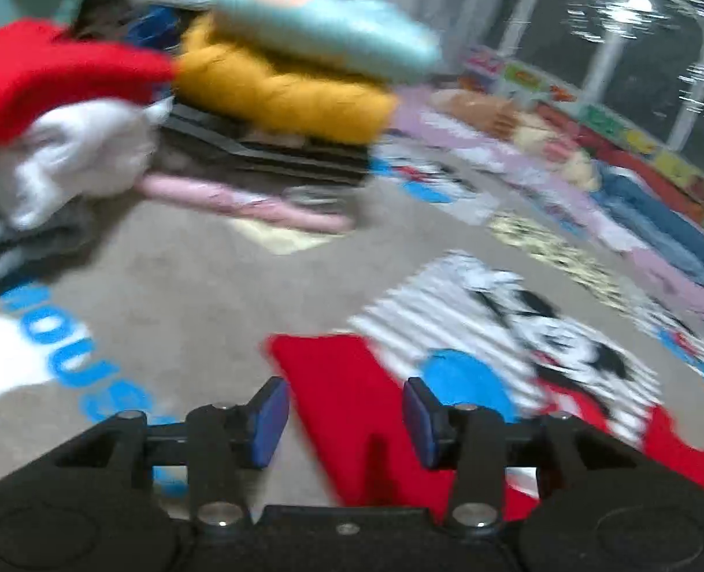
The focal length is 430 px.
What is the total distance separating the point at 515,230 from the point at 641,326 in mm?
281

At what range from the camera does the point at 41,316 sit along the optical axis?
6.95 inches

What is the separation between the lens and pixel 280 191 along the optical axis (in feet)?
1.206

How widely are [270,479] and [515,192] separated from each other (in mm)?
1113

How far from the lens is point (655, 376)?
418 mm

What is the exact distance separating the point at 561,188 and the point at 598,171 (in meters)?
0.173

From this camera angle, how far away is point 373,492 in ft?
0.567

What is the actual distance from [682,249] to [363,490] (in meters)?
1.299

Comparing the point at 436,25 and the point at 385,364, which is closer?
the point at 385,364

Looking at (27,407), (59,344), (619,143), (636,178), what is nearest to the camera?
(27,407)

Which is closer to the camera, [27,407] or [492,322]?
[27,407]

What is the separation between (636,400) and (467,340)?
8.08 inches

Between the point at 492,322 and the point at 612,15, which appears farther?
the point at 612,15

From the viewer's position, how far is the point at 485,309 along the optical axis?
38.8 centimetres

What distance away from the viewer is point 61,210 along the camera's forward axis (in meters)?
0.194

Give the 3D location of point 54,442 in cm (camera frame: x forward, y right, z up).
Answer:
(13.0, -11.6, -6.1)

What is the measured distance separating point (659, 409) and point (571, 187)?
3.211 ft

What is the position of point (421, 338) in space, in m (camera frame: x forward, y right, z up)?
(0.303, 0.050, -0.037)

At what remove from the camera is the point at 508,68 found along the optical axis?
147.2cm

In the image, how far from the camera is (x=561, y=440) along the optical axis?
0.080m

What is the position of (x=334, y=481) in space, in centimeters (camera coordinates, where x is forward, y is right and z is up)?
(17.3, -0.8, -8.5)

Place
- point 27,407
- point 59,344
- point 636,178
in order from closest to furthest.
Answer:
point 27,407, point 59,344, point 636,178

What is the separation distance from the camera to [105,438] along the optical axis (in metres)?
0.077
